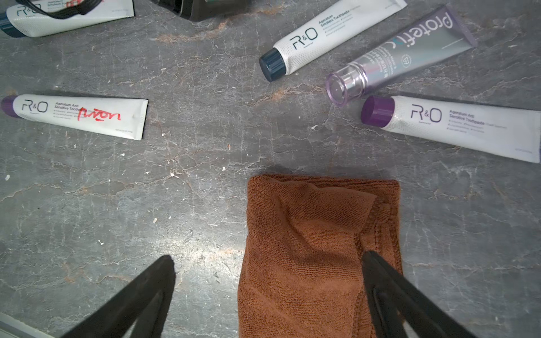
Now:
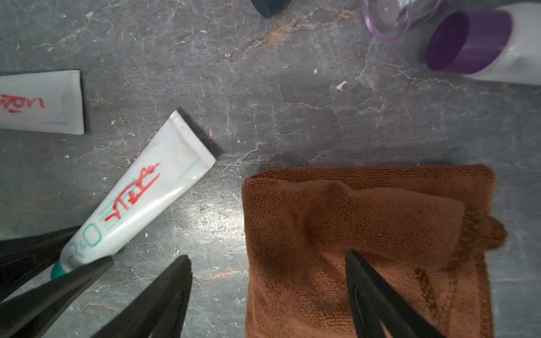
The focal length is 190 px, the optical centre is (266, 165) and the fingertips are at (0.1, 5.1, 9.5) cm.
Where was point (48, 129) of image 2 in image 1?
[118, 134]
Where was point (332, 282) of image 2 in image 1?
[301, 245]
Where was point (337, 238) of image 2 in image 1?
[305, 213]
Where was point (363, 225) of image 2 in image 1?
[320, 204]
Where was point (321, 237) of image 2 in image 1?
[296, 214]
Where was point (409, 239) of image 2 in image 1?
[344, 211]
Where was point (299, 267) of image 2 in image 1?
[280, 230]
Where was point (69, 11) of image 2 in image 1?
[150, 65]
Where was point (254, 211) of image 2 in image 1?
[255, 193]
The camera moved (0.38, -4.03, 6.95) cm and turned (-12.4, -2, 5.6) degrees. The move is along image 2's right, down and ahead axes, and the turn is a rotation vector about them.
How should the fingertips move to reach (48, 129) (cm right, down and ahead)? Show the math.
Same point in image 1: (118, 134)
Lens distortion: small
With the camera's turn undone = (118, 134) rotated by (12.4, 2, -5.6) degrees = (117, 106)
Disparity in x = 117 - 48 = 69 px
Pixels from centre = 117 - 266 = -149 px
Depth = (focal length · move right - pixels from centre · move ahead) / disparity = (190 · 0.38 - (-149) · 6.95) / 69 = (72.2 - (-1035.55)) / 69 = 1107.75 / 69 = 16.1 cm
Right of the camera ≈ -18.6 cm
Down from the camera ≈ -2.8 cm
From the fingertips = (right, down, depth) - fingertips = (-18.6, -2.8, 16.1) - (0.1, 5.1, 9.5) = (-18.7, -7.9, 6.6) cm
Between the fingers? no
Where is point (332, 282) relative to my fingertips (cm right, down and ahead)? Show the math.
Same point in image 1: (301, 245)
Lens distortion: small
With the camera's turn undone = (301, 245) rotated by (12.4, 2, -5.6) degrees = (311, 197)
Disparity in y = 197 - 282 = -85 px
Pixels from centre = 197 - 165 = 32 px
Depth = (focal length · move down - pixels from centre · move ahead) / disparity = (190 · (-4.03) - 32 · 6.95) / (-85) = (-765.7 - 222.4) / (-85) = -988.1 / (-85) = 11.6 cm
Right of the camera ≈ 4.0 cm
Down from the camera ≈ 6.7 cm
From the fingertips = (right, down, depth) - fingertips = (4.0, 6.7, 11.6) - (0.1, 5.1, 9.5) = (3.9, 1.6, 2.1) cm
Between the fingers? no
